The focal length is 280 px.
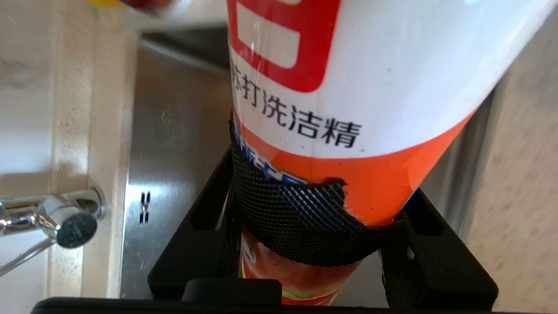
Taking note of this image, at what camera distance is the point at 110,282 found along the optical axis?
1.360 feet

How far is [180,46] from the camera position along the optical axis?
1.284 ft

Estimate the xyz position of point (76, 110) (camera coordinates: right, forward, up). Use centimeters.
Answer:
(-30.2, 41.4, 7.5)

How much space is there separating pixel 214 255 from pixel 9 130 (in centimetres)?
44.4

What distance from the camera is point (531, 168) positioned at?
0.524 ft

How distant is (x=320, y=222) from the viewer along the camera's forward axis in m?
0.078

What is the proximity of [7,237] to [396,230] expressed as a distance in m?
0.509

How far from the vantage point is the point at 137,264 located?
44.2cm

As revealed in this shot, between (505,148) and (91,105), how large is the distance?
50.1 centimetres

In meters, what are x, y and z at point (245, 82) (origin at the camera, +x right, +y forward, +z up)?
(-0.008, 0.061, 0.017)

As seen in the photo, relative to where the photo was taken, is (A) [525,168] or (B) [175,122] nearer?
(A) [525,168]

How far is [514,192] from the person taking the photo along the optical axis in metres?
0.164

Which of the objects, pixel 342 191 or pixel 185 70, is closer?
pixel 342 191

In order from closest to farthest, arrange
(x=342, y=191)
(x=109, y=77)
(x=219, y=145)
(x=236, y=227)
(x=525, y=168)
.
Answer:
(x=342, y=191) → (x=236, y=227) → (x=525, y=168) → (x=109, y=77) → (x=219, y=145)

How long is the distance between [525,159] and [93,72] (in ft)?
1.674

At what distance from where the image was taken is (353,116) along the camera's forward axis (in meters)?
0.055

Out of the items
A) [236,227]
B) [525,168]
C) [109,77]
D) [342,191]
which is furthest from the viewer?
[109,77]

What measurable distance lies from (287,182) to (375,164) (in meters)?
0.022

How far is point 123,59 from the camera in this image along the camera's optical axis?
0.377 metres

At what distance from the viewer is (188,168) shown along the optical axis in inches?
19.26

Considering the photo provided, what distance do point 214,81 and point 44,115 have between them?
25.2 centimetres

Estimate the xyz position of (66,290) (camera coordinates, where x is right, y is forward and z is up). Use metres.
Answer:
(-0.345, 0.450, -0.209)

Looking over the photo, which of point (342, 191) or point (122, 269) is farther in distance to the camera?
point (122, 269)
